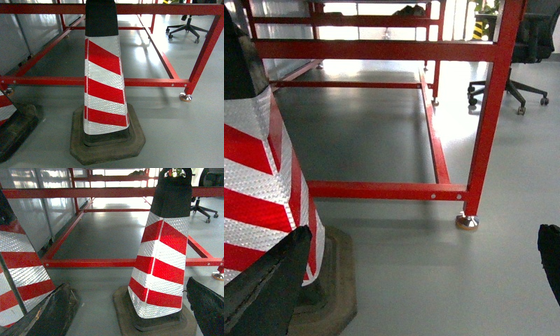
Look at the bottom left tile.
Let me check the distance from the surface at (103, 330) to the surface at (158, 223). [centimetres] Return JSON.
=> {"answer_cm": 51.6}
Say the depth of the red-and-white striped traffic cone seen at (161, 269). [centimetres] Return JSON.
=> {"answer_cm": 49.5}
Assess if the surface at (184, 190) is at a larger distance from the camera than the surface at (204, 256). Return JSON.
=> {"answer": false}
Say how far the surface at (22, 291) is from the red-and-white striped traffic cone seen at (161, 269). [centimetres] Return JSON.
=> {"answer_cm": 48.0}
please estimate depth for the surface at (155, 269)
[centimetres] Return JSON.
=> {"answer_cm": 49.1}
